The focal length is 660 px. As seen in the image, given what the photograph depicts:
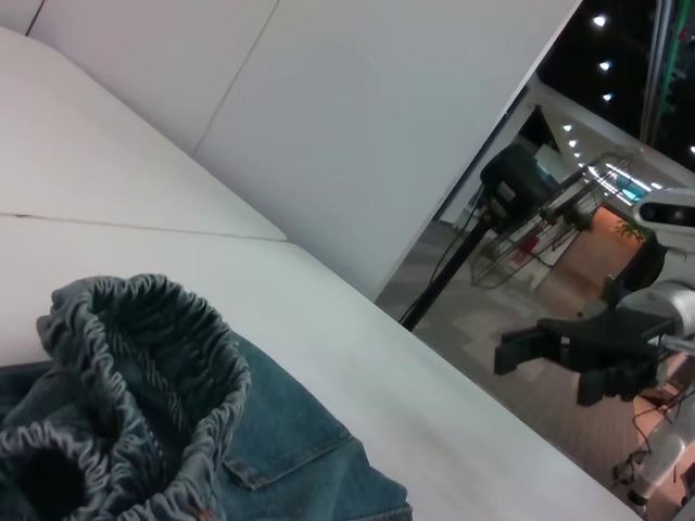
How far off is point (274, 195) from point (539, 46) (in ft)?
1.442

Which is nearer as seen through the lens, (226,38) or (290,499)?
(290,499)

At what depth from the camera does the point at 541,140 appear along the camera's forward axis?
497.9 centimetres

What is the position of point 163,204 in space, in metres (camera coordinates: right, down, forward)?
(-0.207, -0.070, 0.776)

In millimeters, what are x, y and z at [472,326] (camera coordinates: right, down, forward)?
(650, 305, 3253)

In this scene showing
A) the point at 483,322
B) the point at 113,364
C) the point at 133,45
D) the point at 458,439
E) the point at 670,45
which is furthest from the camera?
the point at 670,45

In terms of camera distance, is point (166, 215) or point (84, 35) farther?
point (84, 35)

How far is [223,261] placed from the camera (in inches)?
28.45

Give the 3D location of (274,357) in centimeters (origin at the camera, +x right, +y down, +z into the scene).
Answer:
(-5.8, 8.2, 58.2)

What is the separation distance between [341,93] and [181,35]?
0.992 ft

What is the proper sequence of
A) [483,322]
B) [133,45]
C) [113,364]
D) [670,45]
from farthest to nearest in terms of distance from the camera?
[670,45]
[483,322]
[133,45]
[113,364]

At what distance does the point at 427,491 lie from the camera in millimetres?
527

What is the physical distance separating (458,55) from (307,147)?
25.8 centimetres

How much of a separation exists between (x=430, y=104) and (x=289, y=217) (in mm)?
273

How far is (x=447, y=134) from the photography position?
94.7cm

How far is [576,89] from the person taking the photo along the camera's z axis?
4862mm

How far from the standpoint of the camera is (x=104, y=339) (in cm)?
27.9

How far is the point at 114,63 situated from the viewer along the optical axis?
3.745 feet

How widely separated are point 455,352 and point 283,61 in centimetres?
191.4

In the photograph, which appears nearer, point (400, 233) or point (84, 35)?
point (400, 233)

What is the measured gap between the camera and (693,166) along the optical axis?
469.2cm

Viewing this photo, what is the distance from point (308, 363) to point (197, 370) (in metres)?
0.308

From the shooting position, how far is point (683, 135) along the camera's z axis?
4.713 m
